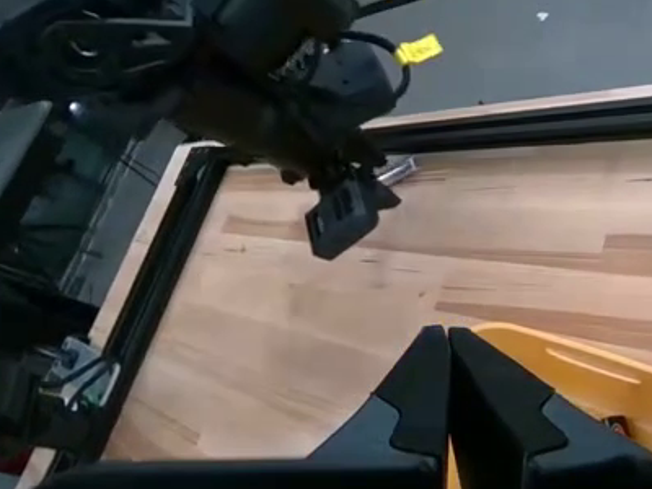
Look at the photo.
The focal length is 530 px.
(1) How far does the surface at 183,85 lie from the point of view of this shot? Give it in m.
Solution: Roughly 0.318 m from the viewpoint.
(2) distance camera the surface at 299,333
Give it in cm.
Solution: About 49.7 cm.
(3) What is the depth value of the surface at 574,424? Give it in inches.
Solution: I'd say 2.4 in.
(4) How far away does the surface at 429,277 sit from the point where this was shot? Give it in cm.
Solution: I'd estimate 41.3 cm.
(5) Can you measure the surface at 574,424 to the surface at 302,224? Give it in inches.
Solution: Close to 20.0 in.
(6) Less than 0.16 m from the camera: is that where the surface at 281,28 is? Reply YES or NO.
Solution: NO
